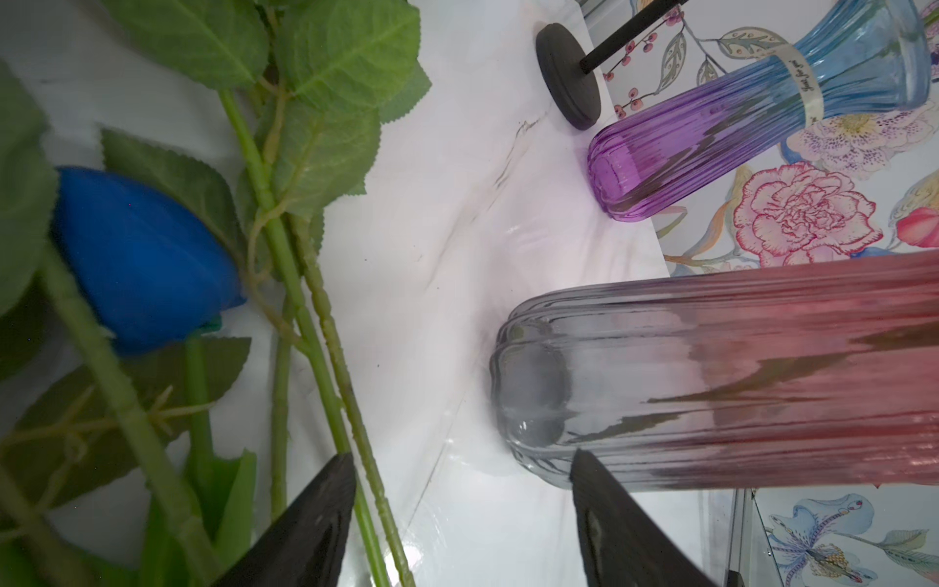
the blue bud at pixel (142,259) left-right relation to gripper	left
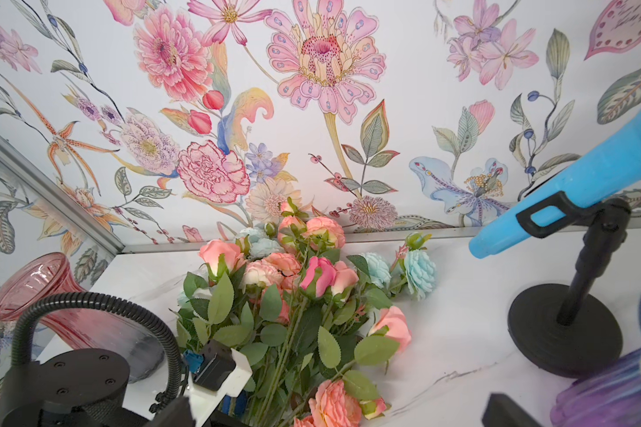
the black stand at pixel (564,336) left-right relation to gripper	right
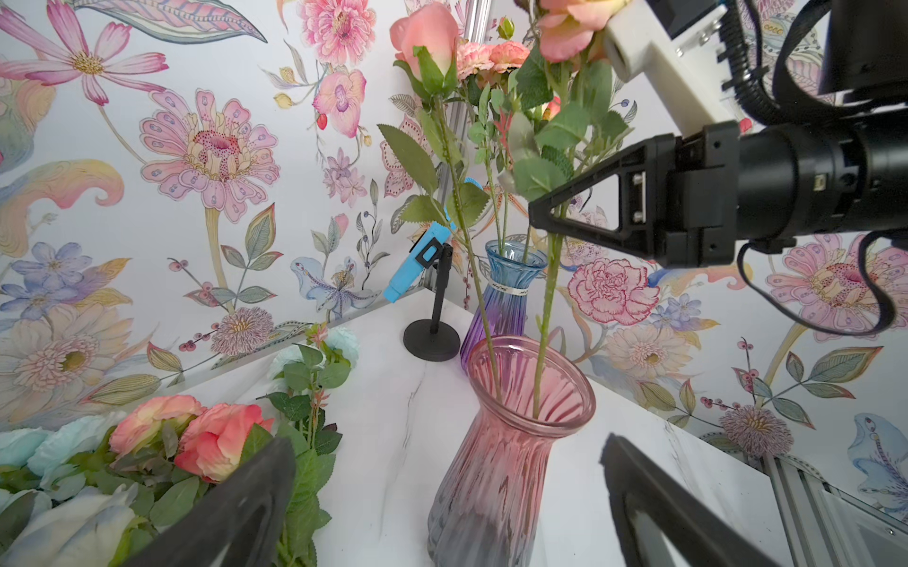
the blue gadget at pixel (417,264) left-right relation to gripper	left
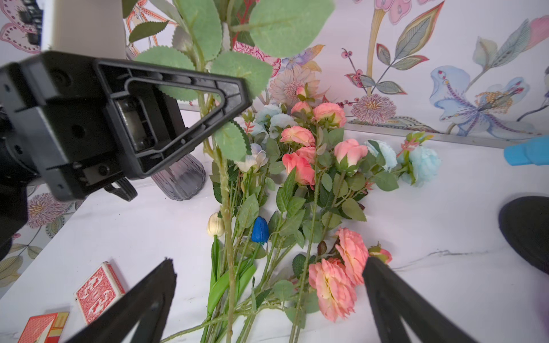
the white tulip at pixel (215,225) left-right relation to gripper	left
